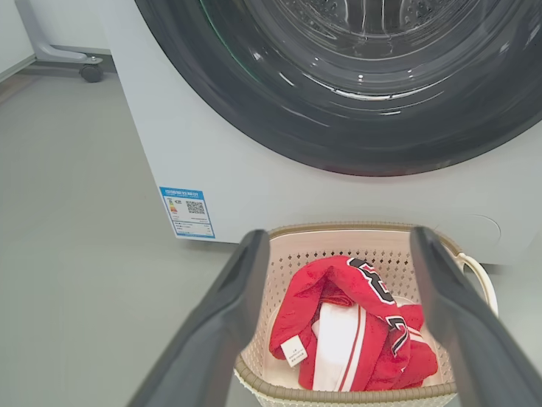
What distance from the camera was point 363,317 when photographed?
16.50 inches

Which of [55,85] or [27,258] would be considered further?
[55,85]

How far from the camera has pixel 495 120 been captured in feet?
1.163

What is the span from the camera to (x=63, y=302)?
1.844 ft

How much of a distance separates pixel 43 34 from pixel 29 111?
0.305 meters

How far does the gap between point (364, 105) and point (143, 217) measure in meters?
0.463

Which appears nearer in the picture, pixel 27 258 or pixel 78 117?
pixel 27 258

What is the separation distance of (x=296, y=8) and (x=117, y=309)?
47.2 centimetres

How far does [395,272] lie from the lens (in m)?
0.470

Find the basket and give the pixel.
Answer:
(341, 399)

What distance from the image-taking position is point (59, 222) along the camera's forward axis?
672 mm

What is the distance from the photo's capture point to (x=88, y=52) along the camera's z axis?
111.3 centimetres

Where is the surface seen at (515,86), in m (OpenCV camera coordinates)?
(0.252, -0.121, 0.330)

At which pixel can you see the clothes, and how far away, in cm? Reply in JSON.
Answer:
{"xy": [334, 301], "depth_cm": 44.8}

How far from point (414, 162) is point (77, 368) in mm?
494

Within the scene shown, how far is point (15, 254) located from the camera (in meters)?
0.616

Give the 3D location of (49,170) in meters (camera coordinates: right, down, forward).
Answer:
(-0.423, -0.063, 0.770)

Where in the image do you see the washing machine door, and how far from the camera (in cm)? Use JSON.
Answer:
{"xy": [275, 102], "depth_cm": 42.6}

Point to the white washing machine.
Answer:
(245, 182)

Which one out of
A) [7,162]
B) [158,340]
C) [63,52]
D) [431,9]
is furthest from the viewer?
[63,52]

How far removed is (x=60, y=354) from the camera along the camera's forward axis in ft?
1.666
